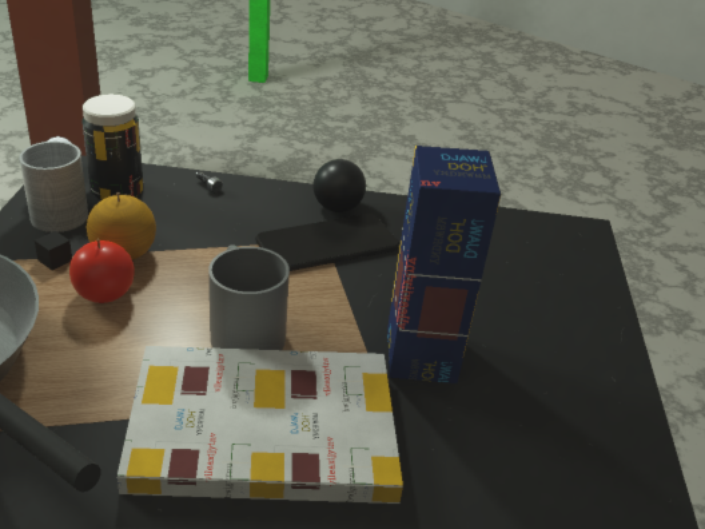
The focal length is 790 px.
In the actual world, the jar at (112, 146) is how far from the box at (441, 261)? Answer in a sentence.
Measured in 3D, the distance from the jar at (112, 146) to the box at (441, 261) is 17.8 in.
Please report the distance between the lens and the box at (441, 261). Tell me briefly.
The box at (441, 261) is at a depth of 26.6 in.
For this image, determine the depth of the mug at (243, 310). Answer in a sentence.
The z-distance from the camera to the mug at (243, 310) is 28.0 in.
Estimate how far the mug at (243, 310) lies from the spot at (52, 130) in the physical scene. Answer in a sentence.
The spot at (52, 130) and the mug at (243, 310) sit about 58.2 in from each other.
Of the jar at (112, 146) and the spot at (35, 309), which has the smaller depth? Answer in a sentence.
Of the jar at (112, 146) and the spot at (35, 309), the lower depth value goes to the spot at (35, 309).
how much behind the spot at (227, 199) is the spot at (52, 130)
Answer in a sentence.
Compared with the spot at (227, 199), the spot at (52, 130) is farther from the lens by 38.4 in.
